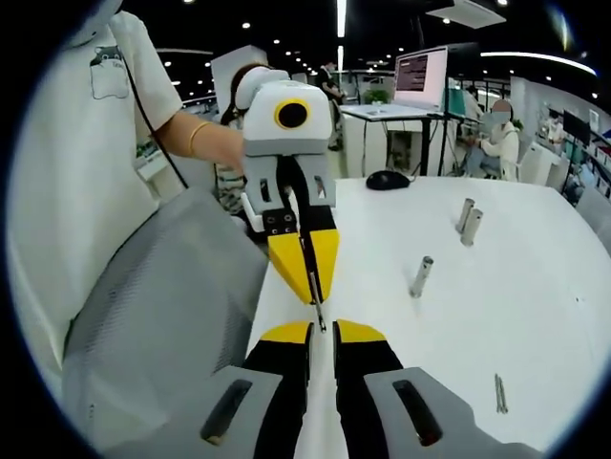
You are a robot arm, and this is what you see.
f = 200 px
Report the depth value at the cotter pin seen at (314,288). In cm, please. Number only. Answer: 13
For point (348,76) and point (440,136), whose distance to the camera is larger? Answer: point (348,76)
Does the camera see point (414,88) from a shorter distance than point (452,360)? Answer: Nope
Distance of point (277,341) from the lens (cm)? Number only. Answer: 8
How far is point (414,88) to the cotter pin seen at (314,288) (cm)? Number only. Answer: 77
